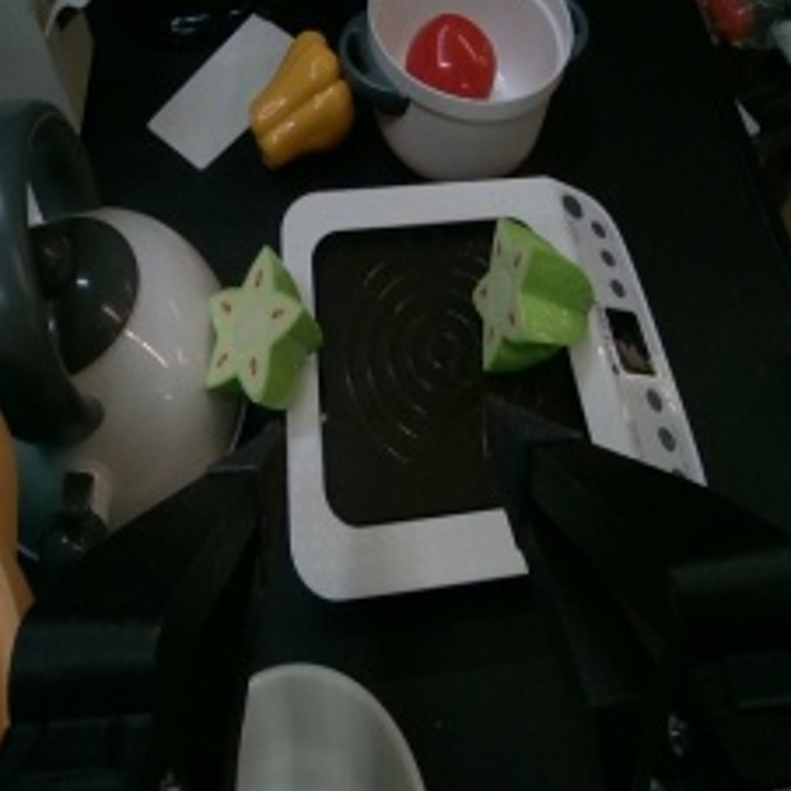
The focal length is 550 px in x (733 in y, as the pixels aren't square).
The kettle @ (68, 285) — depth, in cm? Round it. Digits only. 20
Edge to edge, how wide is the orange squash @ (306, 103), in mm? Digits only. 56
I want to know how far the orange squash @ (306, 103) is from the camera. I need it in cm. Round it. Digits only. 31
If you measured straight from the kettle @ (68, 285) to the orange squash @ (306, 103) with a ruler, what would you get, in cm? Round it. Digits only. 16
